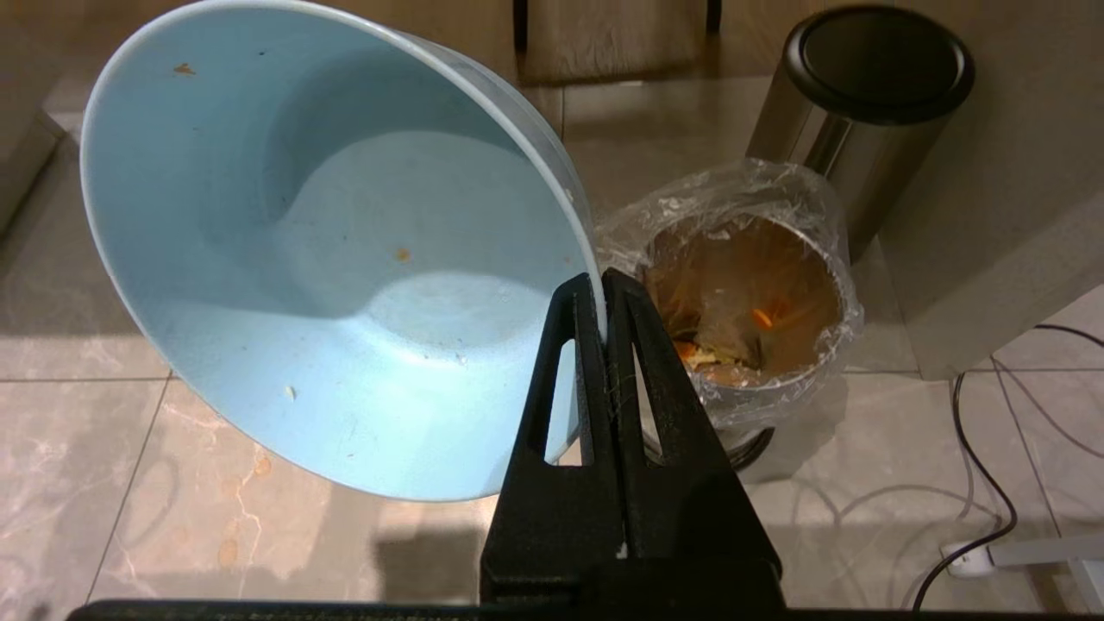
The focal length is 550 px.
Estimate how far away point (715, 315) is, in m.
0.681
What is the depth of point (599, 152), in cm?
101.5
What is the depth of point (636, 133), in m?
1.031
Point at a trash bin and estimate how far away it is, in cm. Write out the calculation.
Location: (872, 83)
Endpoints: (779, 65), (922, 160)
Apparent size = sqrt((922 - 779)**2 + (160 - 65)**2) = 172 px
Actual size ~ 20.4 cm
Depth = focal length * actual size / apparent size = 550 * 20.4 / 172 = 65.2 cm
